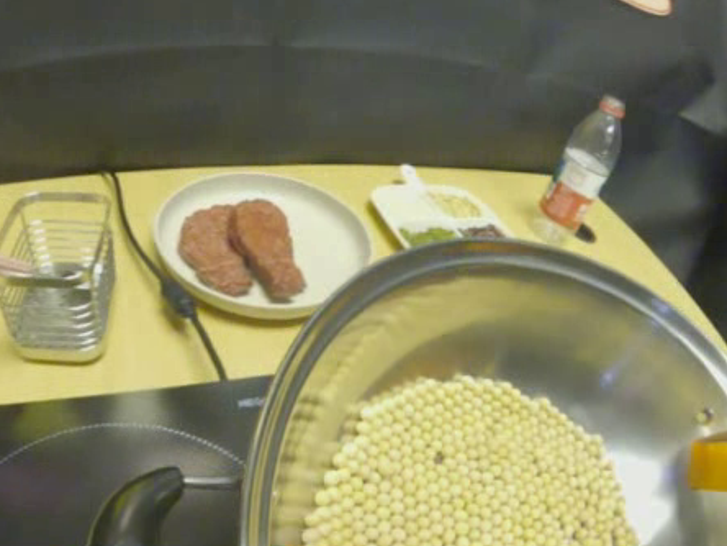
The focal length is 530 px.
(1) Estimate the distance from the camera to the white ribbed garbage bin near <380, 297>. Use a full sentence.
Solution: I don't see any white ribbed garbage bin in this image.
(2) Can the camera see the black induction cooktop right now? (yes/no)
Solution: Yes
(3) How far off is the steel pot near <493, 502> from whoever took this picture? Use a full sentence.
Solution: In camera coordinates, the steel pot near <493, 502> has a depth of 222 mm.
